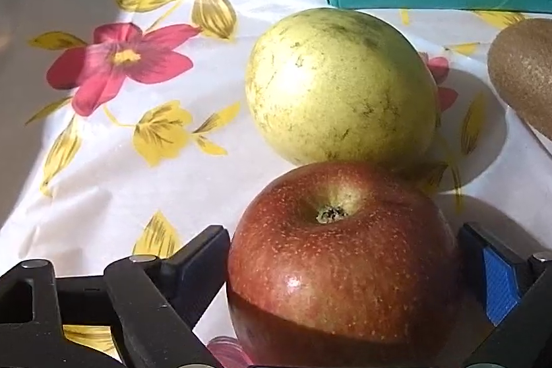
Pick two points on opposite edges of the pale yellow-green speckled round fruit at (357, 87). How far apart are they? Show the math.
Physical size ~ 6.1 cm
Edges: (245, 85), (437, 89)
Size in pixels = sqrt((437 - 245)**2 + (89 - 85)**2) = 192 px
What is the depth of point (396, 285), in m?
0.10
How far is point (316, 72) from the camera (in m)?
0.14
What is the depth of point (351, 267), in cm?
9.6
